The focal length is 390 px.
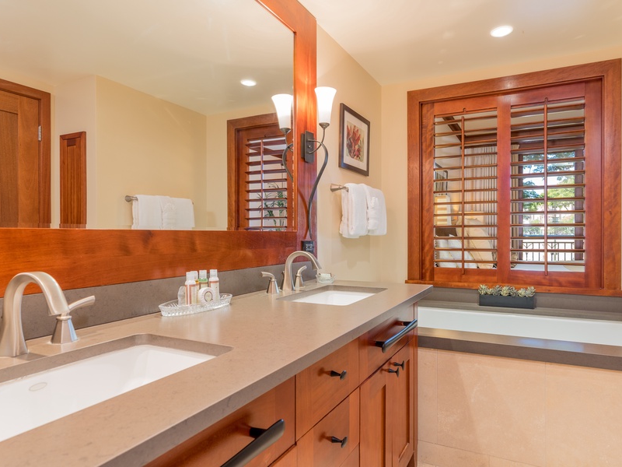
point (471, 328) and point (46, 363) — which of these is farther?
point (471, 328)

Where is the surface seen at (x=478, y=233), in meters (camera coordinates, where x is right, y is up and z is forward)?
(1.30, 0.00, 2.96)

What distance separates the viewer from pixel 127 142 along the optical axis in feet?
4.15

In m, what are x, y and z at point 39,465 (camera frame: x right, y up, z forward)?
(-0.30, -0.26, 0.46)

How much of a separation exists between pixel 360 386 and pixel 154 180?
946mm

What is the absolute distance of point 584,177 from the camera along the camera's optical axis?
2.60m

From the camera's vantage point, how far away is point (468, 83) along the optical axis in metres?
2.94

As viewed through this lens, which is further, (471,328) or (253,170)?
(471,328)

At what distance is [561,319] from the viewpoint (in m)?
2.44

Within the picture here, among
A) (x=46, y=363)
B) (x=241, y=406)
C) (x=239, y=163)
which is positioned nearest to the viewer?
(x=241, y=406)

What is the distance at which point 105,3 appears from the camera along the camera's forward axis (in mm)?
1205

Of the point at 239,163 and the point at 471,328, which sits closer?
the point at 239,163

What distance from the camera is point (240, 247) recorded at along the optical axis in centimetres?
169

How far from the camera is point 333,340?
0.94 metres

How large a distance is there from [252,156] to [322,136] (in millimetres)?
644

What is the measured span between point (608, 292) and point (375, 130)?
6.67 feet

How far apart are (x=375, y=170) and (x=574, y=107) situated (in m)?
1.48

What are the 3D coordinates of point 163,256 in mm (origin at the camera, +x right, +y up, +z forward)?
(-483, -76, 1354)

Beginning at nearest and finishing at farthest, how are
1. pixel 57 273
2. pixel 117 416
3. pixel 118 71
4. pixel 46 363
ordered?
1. pixel 117 416
2. pixel 46 363
3. pixel 57 273
4. pixel 118 71

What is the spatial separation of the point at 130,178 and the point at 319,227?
1212 mm

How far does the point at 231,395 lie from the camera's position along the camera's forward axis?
0.64 metres

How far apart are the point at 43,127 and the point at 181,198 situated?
48 cm

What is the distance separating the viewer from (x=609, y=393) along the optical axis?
159 centimetres
